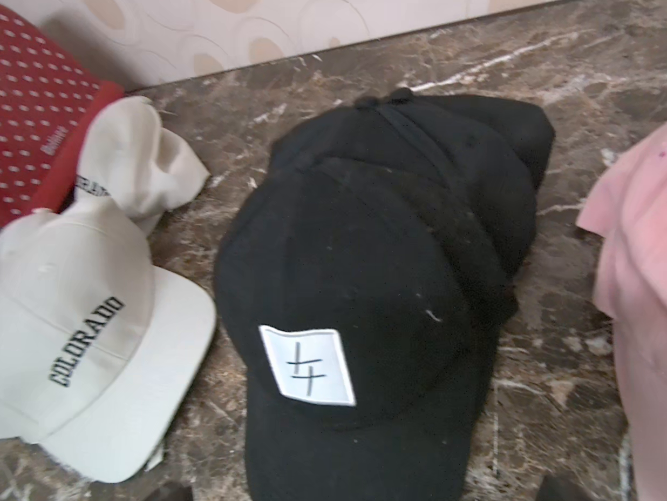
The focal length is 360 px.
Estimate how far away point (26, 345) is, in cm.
28.6
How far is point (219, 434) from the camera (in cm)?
29.3
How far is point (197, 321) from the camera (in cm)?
34.4
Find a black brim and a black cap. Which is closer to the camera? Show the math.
Black brim: pixel (353, 492), depth ~ 21.5 cm
Black cap: pixel (375, 246), depth ~ 17.5 cm
Comparison: 17.5 < 21.5
Closer to the camera: black cap
